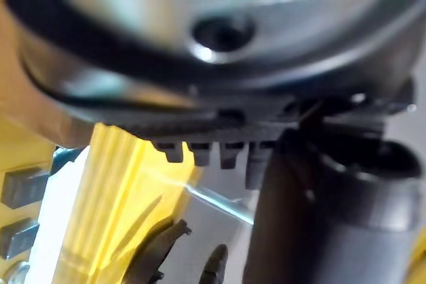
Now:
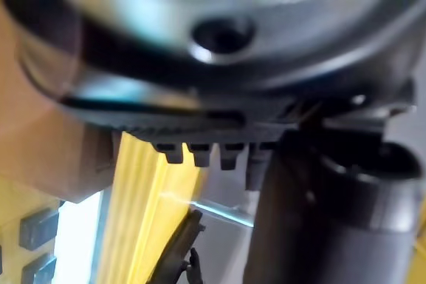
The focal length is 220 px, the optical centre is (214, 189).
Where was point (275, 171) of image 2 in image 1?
on the gripper
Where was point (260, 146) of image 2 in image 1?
on the gripper
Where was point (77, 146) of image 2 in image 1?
hidden
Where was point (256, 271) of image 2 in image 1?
on the gripper
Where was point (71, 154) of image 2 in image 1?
hidden
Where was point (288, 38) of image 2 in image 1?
moved
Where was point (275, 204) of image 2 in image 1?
on the gripper
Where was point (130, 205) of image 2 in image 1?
hidden
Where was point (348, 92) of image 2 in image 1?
on the gripper
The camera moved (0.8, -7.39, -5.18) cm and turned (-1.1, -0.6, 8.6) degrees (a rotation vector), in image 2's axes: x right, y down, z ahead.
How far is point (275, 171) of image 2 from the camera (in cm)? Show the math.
Match in image 1: it moves with the camera, so can't triangulate
Depth by eye: about 5.6 cm
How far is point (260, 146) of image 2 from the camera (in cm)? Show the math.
Match in image 1: it moves with the camera, so can't triangulate
Depth by eye: about 8.9 cm
